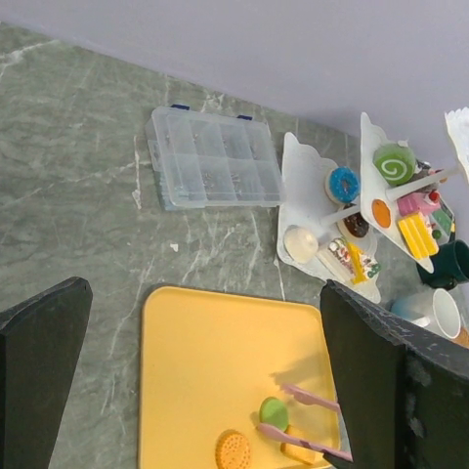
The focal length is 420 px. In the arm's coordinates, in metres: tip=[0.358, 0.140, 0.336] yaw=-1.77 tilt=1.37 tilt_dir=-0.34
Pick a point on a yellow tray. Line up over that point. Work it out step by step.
Yellow tray: at (228, 344)
Where the gripper would land: (17, 375)
Gap right in the image ≈ 0.242 m
Gap up in the image ≈ 0.059 m
Image right, in the arm's axes = (cos(yaw), sin(yaw)) = (cos(-1.77), sin(-1.77)) = (-0.198, -0.980)
Image up, in the arm's axes = (-sin(yaw), cos(yaw)) = (0.980, -0.198)
Move = gap right × image right + gap up × image up = 0.242 × (-0.198, -0.980) + 0.059 × (0.980, -0.198) = (0.010, -0.249) m
New position = tip + move = (0.358, 0.140) + (0.010, -0.249) = (0.368, -0.109) m
Length of the move = √(0.010² + (-0.249)²) = 0.249 m
Lined up to begin with (within 0.02 m)? 0.249 ≥ 0.02, so no
